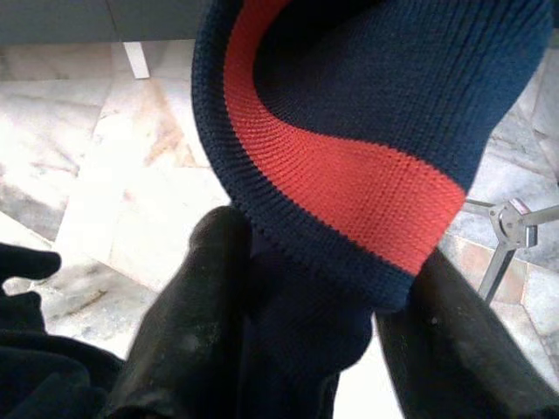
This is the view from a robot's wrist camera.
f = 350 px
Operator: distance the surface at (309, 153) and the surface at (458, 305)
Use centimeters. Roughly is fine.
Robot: 4 centimeters
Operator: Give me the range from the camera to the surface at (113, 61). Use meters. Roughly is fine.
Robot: 0.86 meters
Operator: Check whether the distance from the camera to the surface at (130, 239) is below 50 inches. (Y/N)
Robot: Y
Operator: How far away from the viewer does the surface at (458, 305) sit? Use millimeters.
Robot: 62 millimeters
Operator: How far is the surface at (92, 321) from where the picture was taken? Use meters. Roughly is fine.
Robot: 0.64 meters
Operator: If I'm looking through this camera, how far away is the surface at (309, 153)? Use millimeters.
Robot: 65 millimeters
